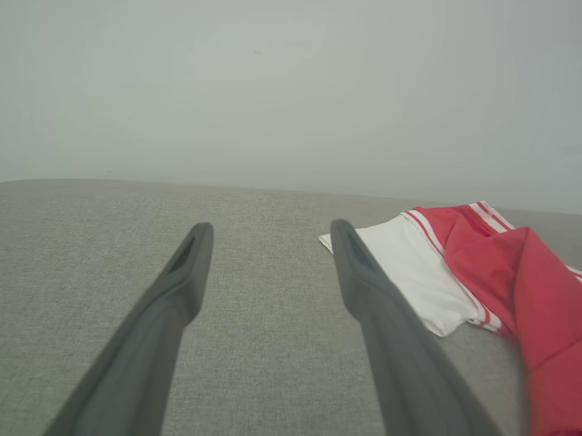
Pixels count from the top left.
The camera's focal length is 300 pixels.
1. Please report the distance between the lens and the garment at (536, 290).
21.9 cm
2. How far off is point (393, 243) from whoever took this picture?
32.2 cm
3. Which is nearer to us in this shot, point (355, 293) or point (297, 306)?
Point (355, 293)
